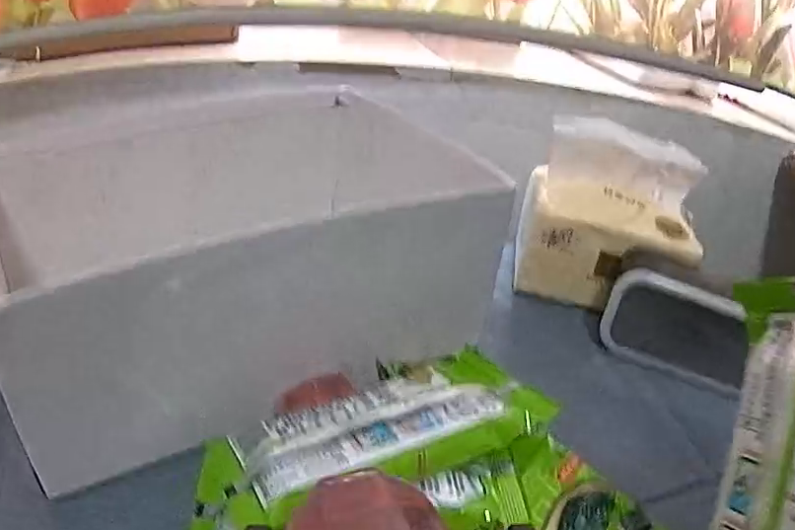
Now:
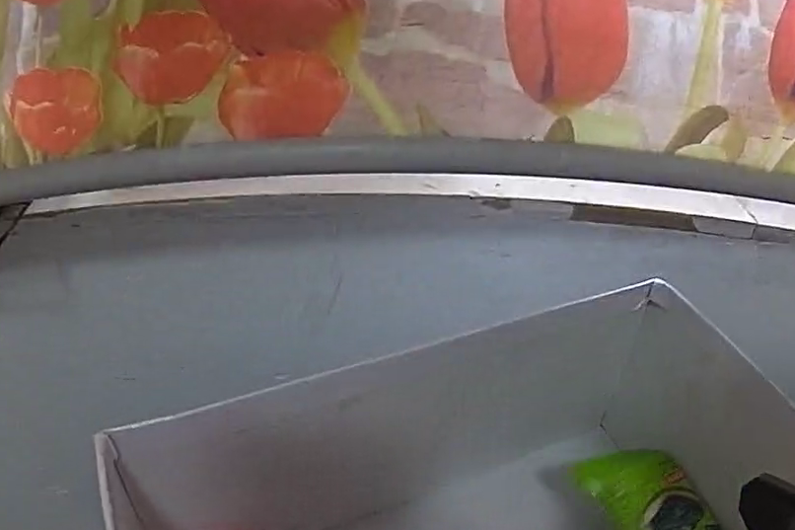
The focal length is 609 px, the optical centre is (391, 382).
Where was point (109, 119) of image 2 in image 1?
[10, 11]
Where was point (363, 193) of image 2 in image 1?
[160, 64]
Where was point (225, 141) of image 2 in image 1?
[71, 20]
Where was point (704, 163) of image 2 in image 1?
[372, 10]
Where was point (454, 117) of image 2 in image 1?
out of view
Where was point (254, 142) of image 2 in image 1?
[87, 19]
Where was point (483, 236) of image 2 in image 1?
[240, 87]
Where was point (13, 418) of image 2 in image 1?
out of view
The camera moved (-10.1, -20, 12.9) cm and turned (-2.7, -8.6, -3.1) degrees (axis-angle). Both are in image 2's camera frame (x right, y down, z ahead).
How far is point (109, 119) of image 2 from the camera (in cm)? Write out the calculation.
Match in image 1: (10, 11)
Lens distortion: too large to triangulate
Depth by eye ≈ 23.1 cm
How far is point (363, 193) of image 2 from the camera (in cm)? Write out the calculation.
Match in image 1: (160, 64)
Lens distortion: too large to triangulate
Depth by eye ≈ 32.8 cm
